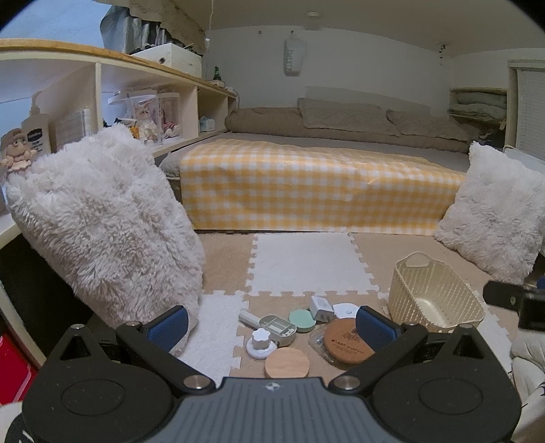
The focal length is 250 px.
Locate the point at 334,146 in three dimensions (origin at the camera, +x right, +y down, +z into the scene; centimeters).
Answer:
(39.2, -64.2, 147.5)

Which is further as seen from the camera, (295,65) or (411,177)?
(295,65)

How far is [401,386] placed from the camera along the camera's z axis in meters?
0.053

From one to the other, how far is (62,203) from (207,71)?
6.739 feet

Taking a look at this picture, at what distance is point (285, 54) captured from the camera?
5.139 feet

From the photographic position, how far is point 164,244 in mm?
380

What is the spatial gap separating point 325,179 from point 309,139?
1.051m

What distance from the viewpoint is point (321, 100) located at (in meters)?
1.714

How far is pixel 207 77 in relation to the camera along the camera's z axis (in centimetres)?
170.2

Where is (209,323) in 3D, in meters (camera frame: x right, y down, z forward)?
(-0.114, 0.137, 0.445)

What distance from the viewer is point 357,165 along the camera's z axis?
2.171 feet

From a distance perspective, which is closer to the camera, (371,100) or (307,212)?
(307,212)

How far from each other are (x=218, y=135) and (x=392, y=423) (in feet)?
4.992

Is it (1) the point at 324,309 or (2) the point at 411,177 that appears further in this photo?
(2) the point at 411,177

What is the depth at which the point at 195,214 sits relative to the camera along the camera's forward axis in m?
0.736

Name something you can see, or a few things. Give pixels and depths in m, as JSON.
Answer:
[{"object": "white round puck", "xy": [345, 310], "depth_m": 0.452}, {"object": "brown cork coaster", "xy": [346, 343], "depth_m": 0.369}, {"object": "open white compartment case", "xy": [277, 328], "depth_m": 0.416}, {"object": "white knobbed lid", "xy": [261, 342], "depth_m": 0.373}, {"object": "white plug adapter", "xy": [321, 308], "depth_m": 0.432}, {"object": "mint round case", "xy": [301, 319], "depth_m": 0.438}]

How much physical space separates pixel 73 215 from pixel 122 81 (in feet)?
1.943

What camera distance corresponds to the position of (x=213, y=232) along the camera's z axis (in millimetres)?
778
